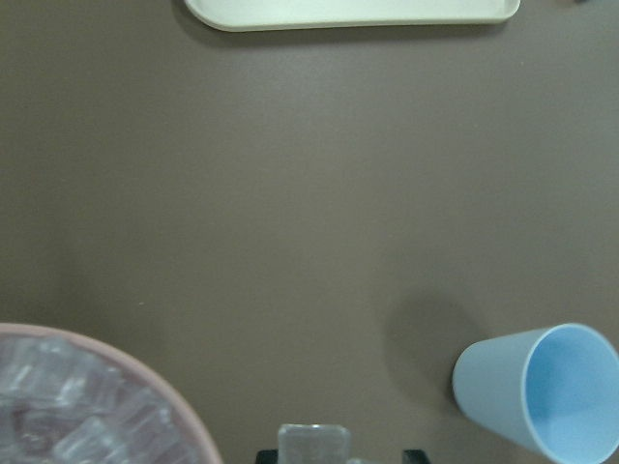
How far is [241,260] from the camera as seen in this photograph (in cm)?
29.7

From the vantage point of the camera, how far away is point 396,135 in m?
0.355

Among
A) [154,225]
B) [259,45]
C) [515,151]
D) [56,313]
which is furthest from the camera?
[515,151]

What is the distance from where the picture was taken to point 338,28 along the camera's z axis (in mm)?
362

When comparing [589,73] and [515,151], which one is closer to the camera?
[515,151]

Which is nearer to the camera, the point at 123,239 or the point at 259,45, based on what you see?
the point at 123,239

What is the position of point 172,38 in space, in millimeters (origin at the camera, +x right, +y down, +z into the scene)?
(-97, -140, 319)

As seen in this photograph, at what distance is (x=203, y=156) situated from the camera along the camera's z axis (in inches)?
12.05

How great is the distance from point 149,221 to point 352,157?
153 mm

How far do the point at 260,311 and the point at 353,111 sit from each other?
169 millimetres

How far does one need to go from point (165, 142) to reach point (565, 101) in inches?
14.12

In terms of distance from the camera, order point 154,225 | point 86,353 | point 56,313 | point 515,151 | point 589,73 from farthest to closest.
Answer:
point 589,73 > point 515,151 > point 154,225 > point 56,313 > point 86,353

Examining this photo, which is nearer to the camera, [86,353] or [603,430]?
[86,353]

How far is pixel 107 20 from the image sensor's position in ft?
1.012

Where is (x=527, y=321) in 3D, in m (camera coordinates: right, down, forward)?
(0.170, 0.068, 0.351)

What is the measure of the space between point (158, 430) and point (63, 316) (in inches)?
4.26

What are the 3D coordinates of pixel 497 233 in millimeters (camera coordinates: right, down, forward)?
(151, -1, 362)

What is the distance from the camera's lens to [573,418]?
28.5 cm

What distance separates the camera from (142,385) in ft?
0.618

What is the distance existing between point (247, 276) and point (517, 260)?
0.219 metres

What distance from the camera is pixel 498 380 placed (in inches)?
10.55

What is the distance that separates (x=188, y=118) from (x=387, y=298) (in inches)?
7.38

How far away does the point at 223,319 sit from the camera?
286 millimetres
